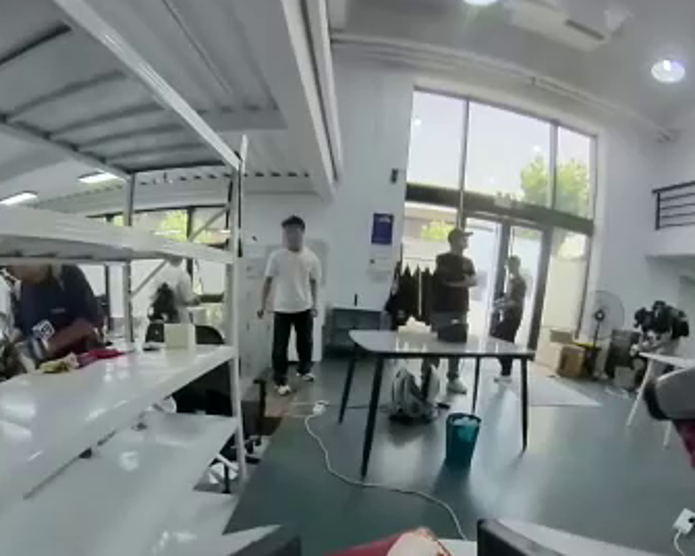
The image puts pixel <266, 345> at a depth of 4.32 m.
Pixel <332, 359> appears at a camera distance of 4.27 m.
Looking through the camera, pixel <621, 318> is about 4.00 m away.
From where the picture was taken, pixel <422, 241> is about 4.85 m away.
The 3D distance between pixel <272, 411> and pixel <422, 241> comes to 3.41 m.
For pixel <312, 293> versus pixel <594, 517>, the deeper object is pixel <312, 293>.
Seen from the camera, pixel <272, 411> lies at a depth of 2.49 m.
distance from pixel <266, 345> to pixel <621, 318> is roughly 5.60 m
